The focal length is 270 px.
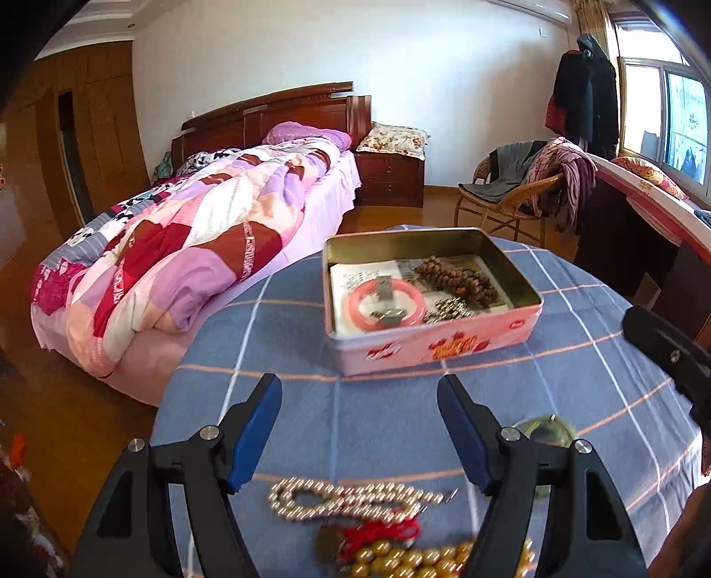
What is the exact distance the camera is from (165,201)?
2.622ft

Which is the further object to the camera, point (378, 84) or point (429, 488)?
point (378, 84)

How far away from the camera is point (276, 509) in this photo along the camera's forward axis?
0.135 m

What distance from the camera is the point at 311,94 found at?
1.742 m

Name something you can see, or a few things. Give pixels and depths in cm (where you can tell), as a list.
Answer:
- pearl strand (351, 500)
- pink tin (433, 343): 21.1 cm
- red-corded charm (378, 534): 11.7 cm
- pink bangle (385, 305)

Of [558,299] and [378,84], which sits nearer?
[558,299]

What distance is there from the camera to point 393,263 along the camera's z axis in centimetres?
33.2

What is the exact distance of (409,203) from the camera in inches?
81.05

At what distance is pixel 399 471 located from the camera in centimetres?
15.9

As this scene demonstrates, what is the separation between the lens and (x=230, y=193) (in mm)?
750

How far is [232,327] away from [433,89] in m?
2.454

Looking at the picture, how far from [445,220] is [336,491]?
2.006 meters

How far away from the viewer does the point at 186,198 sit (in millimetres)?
766

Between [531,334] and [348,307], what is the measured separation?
19.3 centimetres

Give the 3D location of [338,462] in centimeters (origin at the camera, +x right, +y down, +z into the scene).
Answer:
(-1.4, 10.7, 16.7)

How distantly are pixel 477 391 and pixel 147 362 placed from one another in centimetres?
66.8

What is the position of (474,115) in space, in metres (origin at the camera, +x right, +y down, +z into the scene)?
(1.009, -1.650, 1.781)

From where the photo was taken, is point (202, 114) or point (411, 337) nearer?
point (411, 337)
